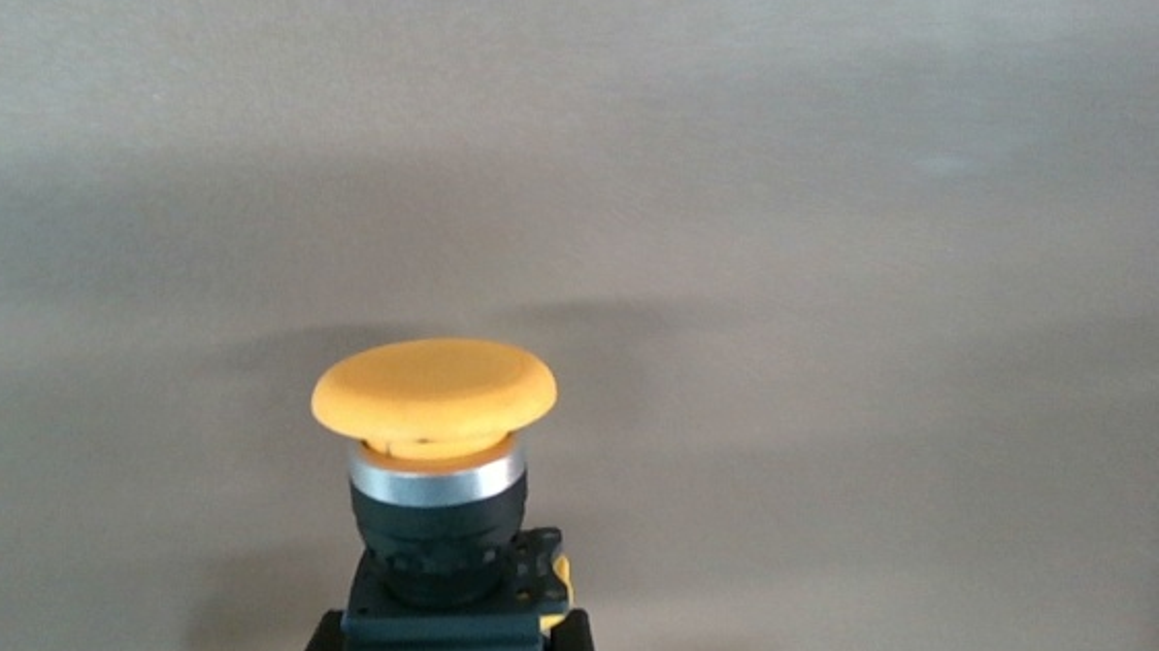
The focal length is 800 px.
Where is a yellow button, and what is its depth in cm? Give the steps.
Pixel: (438, 396)
Endpoints: (312, 399), (555, 399)
Size in the image = 555 − 312 = 243 px
Real size ≈ 3.9 cm
Distance from the camera = focal length × real size ÷ size in the image = 800 × 3.9 ÷ 243 = 12.8 cm
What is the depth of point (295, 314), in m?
0.183
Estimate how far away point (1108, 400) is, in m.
0.194
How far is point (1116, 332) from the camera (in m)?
0.188
